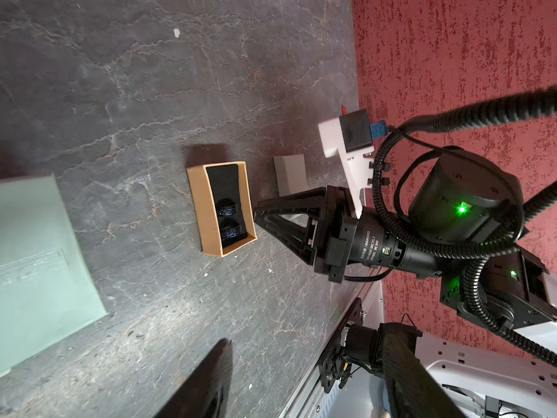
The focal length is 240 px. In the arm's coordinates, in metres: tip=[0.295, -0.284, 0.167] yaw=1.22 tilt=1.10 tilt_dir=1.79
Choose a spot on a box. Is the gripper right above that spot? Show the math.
Box: at (215, 179)
Going straight down, the gripper lands at: (127, 290)
Gap right in the picture ≈ 0.063 m
Gap up in the picture ≈ 0.084 m
Picture right, in the arm's axes = (cos(yaw), sin(yaw)) = (cos(1.22), sin(1.22)) = (0.344, 0.939)
Picture up, in the arm's axes = (-sin(yaw), cos(yaw)) = (-0.939, 0.344)
Move = gap right * picture right + gap up * picture up = 0.063 * (0.344, 0.939) + 0.084 * (-0.939, 0.344) = (-0.057, 0.088) m
Target = tip + move = (0.295, -0.284) + (-0.057, 0.088) = (0.238, -0.196) m
Length of the move = sqrt((-0.057)^2 + 0.088^2) = 0.105 m
Lined up (within 0.02 m)? 0.105 >= 0.02, so no
